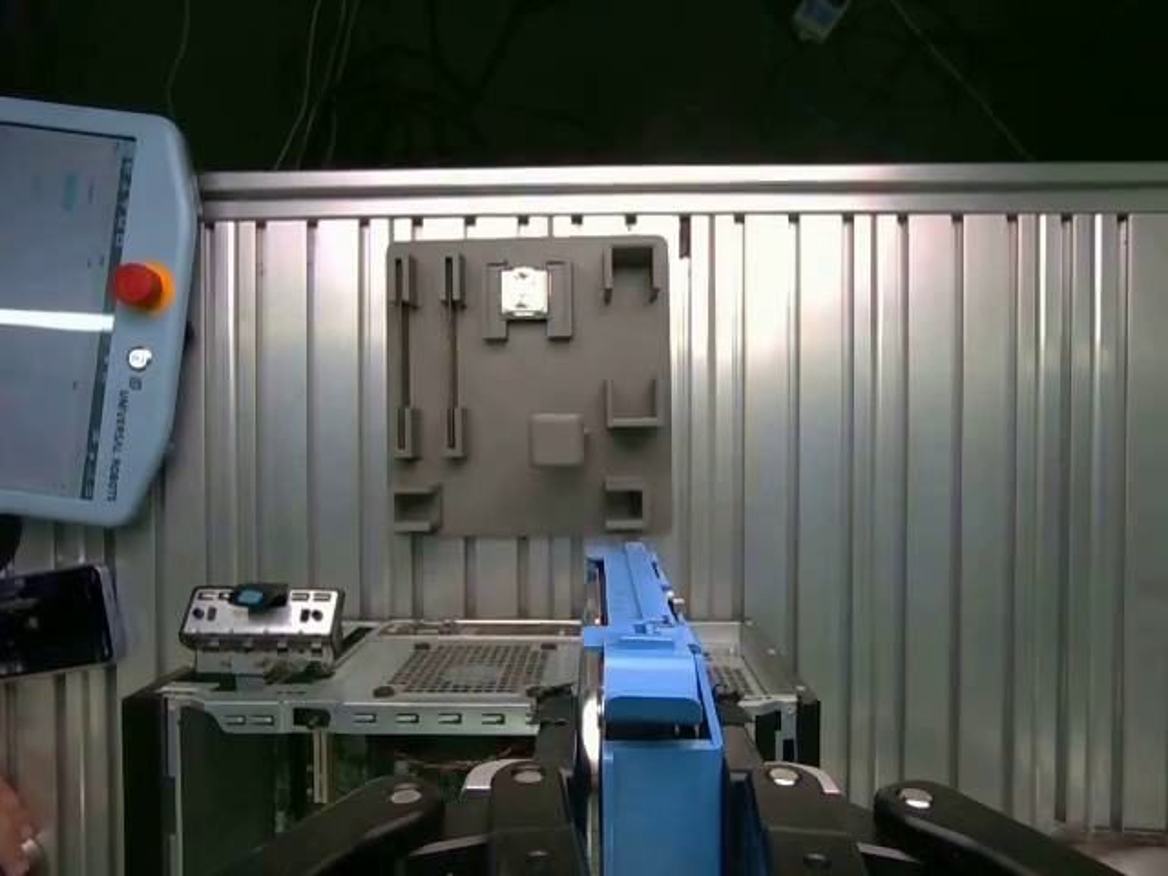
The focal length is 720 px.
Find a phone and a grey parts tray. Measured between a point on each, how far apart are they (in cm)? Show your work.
Phone: pixel (62, 612), depth ≈ 53.5 cm
Grey parts tray: pixel (530, 345), depth ≈ 52.7 cm
Difference in the image plane ≈ 40.3 cm
Depth difference = 53.5 - 52.7 = 0.8 cm
Distance = √(difference in the image plane² + depth difference²) = √(40.3² + 0.8²) = 40.3 cm
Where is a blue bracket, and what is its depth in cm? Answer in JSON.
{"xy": [663, 734], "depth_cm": 13.2}
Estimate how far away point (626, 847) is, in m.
0.124
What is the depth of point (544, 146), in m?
1.351
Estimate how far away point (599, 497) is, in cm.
52.9
